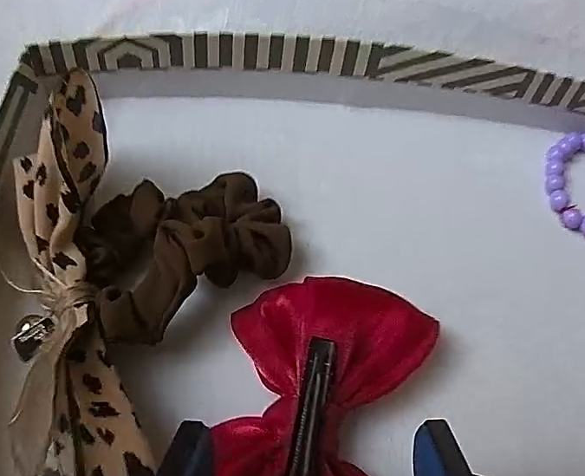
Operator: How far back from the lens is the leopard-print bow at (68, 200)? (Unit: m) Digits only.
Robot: 0.158
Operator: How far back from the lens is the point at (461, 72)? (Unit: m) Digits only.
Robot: 0.215
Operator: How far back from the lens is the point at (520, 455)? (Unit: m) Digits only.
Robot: 0.164
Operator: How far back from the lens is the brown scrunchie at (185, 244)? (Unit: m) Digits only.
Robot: 0.163
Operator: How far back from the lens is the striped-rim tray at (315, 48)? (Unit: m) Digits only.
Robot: 0.208
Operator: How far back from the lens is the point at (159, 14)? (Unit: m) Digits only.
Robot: 0.244
